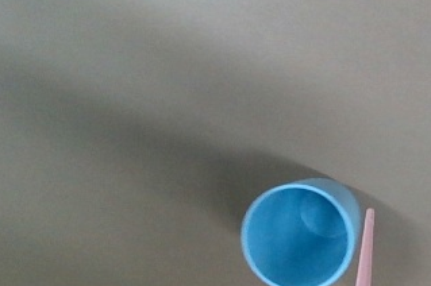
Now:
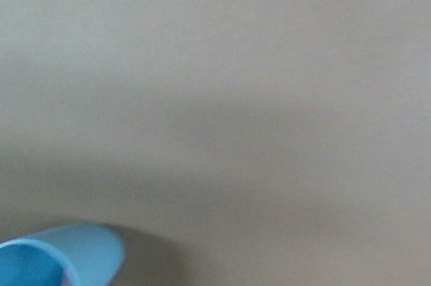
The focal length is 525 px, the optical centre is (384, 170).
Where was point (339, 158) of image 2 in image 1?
out of view
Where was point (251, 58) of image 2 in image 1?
out of view
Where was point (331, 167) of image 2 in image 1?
out of view
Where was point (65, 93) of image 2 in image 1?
[344, 36]
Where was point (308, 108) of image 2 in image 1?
out of view
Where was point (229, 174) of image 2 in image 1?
out of view
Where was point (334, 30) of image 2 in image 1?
out of view
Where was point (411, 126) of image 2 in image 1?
out of view
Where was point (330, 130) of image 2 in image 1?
out of view
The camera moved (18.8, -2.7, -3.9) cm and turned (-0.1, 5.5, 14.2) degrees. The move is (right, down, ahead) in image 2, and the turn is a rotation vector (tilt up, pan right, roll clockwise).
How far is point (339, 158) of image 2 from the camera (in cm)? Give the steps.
Same point in image 1: out of view, so can't triangulate
Estimated depth: about 48.4 cm
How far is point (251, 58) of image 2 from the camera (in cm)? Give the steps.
Same point in image 1: out of view, so can't triangulate
Estimated depth: about 47.0 cm
